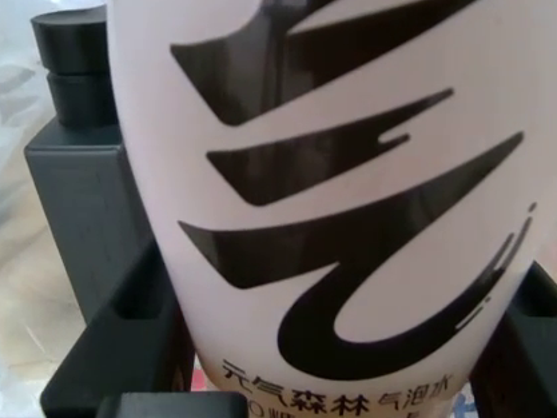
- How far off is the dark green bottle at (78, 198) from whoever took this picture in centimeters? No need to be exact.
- 16 centimeters
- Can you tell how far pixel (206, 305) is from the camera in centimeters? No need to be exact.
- 8 centimeters
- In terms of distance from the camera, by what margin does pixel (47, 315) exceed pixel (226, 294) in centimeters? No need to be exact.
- 14 centimeters
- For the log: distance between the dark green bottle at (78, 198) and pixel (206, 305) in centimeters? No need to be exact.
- 11 centimeters
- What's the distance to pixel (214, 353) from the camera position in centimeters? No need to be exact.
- 8 centimeters
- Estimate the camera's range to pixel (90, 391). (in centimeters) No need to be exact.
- 7 centimeters
